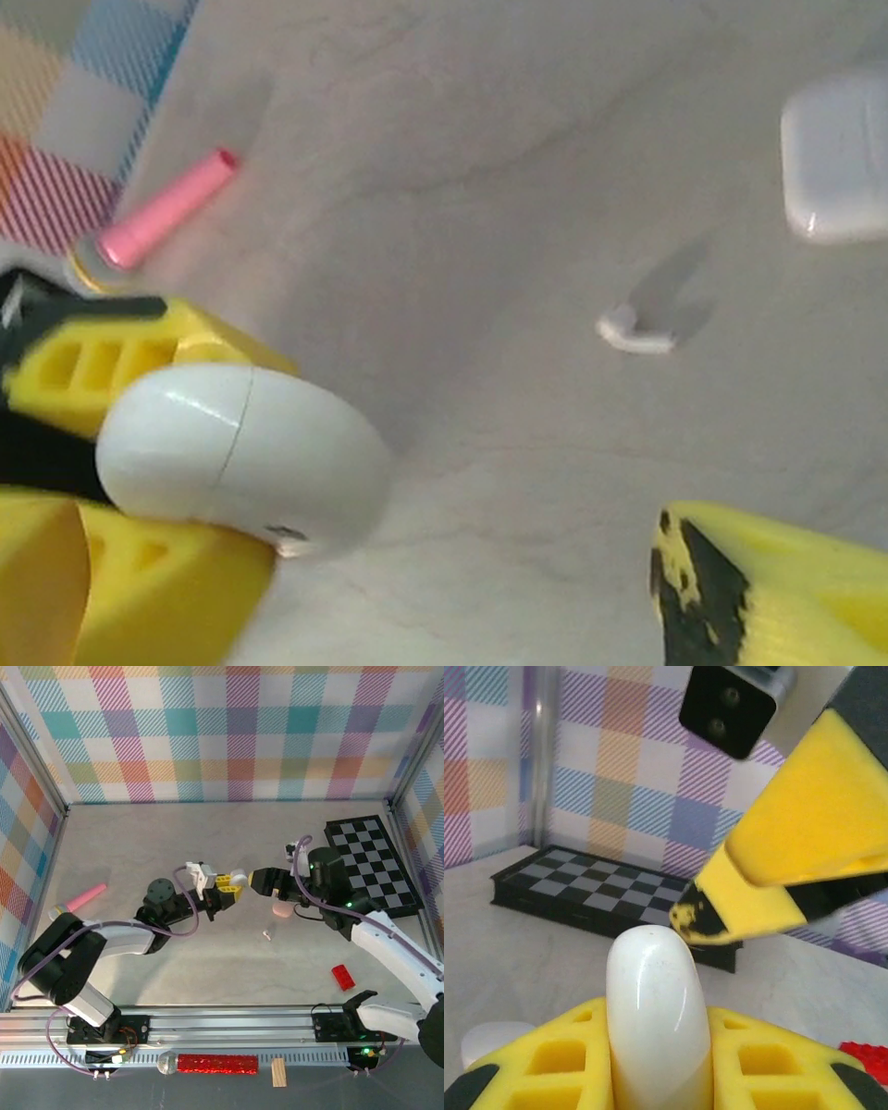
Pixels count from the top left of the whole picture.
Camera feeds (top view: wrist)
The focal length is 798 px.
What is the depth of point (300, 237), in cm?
50.7
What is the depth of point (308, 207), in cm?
51.3
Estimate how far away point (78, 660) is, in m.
0.122
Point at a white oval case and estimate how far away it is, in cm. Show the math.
Position in the image: (247, 460)
Endpoints: (107, 417), (388, 492)
Apparent size = √((388 - 107)² + (492 - 417)²) = 291 px
Real size ≈ 4.6 cm
Depth = focal length × real size / apparent size = 798 × 4.6 / 291 = 12.6 cm
